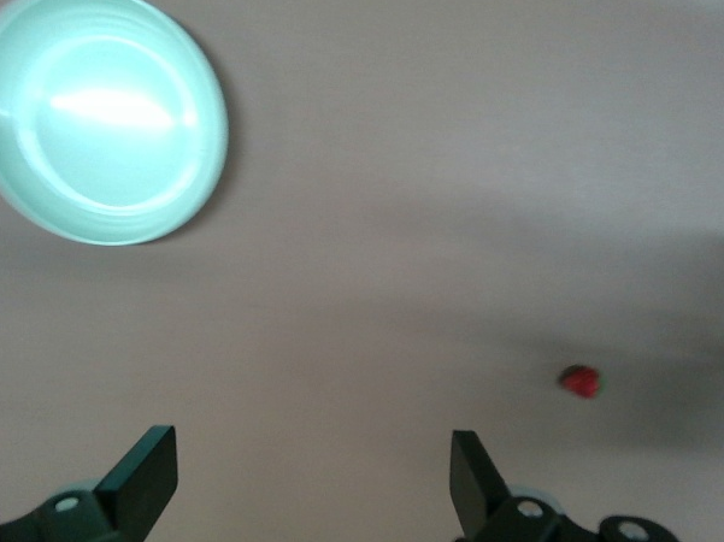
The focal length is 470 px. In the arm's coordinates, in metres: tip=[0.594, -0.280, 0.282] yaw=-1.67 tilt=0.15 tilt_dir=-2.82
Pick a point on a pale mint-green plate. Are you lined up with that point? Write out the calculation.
Pale mint-green plate: pixel (94, 102)
Where the gripper would land: (314, 279)
Error right in the image ≈ -0.179 m
Error up in the image ≈ 0.159 m
Image right, in the arm's axes = (cos(yaw), sin(yaw)) = (cos(-1.67), sin(-1.67)) = (-0.099, -0.995)
Image up, in the arm's axes = (-sin(yaw), cos(yaw)) = (0.995, -0.099)
Move = error right * image right + error up * image up = -0.179 * (-0.099, -0.995) + 0.159 * (0.995, -0.099) = (0.176, 0.162) m
Goal = tip + move = (0.594, -0.280) + (0.176, 0.162) = (0.770, -0.118) m
Distance to move = sqrt(0.176^2 + 0.162^2) = 0.239 m
Lined up (within 0.02 m)? 0.239 >= 0.02, so no
